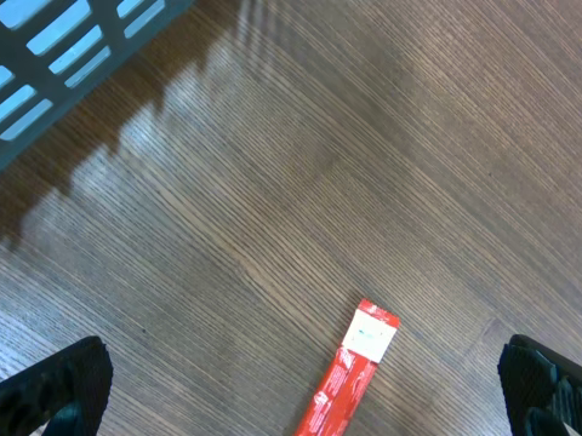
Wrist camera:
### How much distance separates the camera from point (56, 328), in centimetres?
Approximately 22.8 cm.

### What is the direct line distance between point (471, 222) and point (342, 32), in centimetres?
It comes to 16.0 cm.

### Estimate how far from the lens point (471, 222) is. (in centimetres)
That's 27.6 cm.

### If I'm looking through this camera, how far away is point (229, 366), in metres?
Around 0.244 m.

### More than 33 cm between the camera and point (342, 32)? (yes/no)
No

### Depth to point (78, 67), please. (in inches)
7.2 in from the camera.

